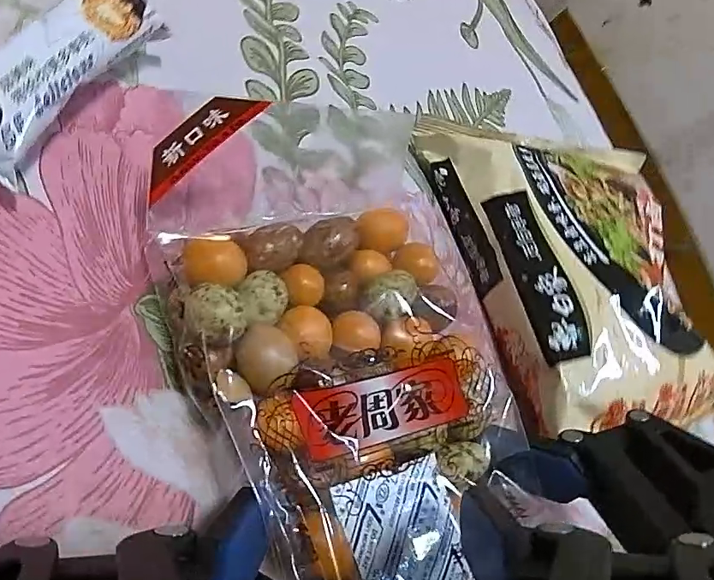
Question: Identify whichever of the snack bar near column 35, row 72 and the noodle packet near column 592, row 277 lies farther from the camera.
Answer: That would be the noodle packet.

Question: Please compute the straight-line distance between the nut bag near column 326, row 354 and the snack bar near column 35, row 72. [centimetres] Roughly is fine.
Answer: Roughly 12 centimetres in a straight line.

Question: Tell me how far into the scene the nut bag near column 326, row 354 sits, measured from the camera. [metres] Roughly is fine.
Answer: 0.18 metres.

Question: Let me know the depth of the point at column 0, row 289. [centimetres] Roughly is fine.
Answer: Roughly 16 centimetres.

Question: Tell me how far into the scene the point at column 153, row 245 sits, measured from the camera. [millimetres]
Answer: The point at column 153, row 245 sits about 193 millimetres away.

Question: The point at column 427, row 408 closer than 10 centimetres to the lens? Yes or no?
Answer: No

